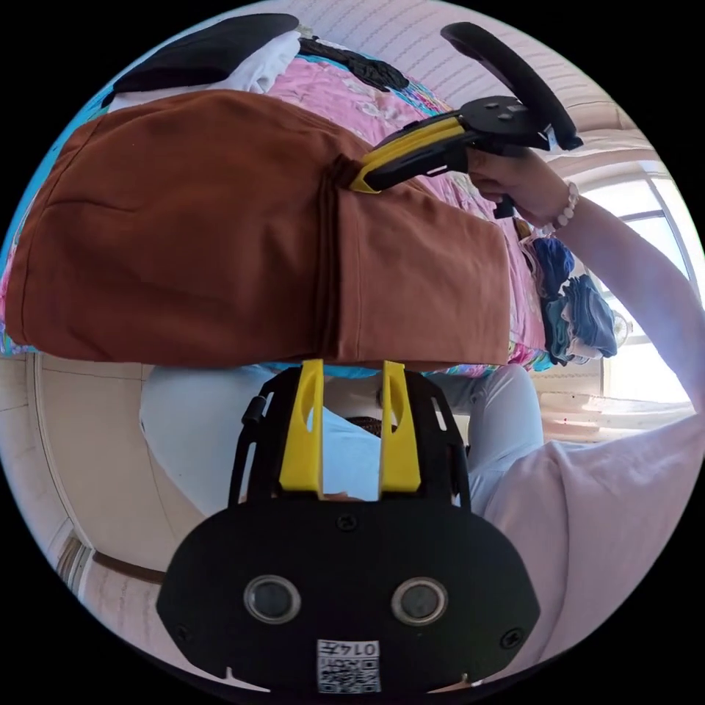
> Looking at this photo, is point (262, 345) farther from the camera than point (479, 439)?
1) No
2) Yes
1)
> Please tell me the depth of point (371, 391) as seen from the camera.
1) 45 cm
2) 94 cm
3) 22 cm
4) 10 cm
2)
> Estimate the distance from the camera to point (479, 443).
1) 11 cm
2) 40 cm
3) 21 cm
2)
> Pick the nearer of point (399, 476) and point (361, 387).
1) point (399, 476)
2) point (361, 387)
1)
